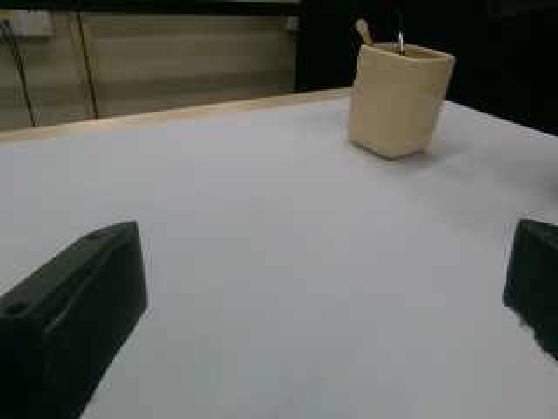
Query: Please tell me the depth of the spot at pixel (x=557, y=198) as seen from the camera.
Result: It's roughly 0.385 m from the lens.
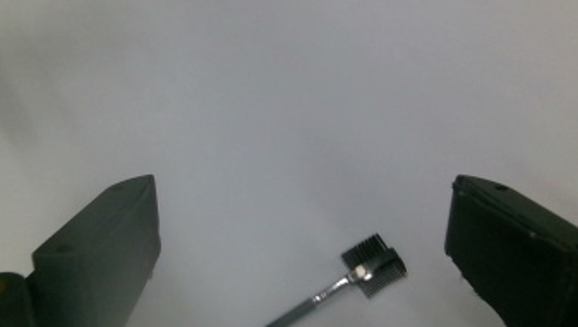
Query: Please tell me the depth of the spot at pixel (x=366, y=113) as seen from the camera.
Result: It's roughly 0.235 m from the lens.
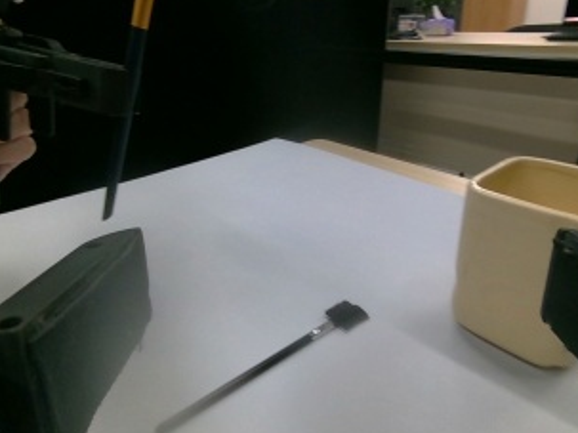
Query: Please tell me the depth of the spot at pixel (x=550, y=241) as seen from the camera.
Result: It's roughly 0.218 m from the lens.
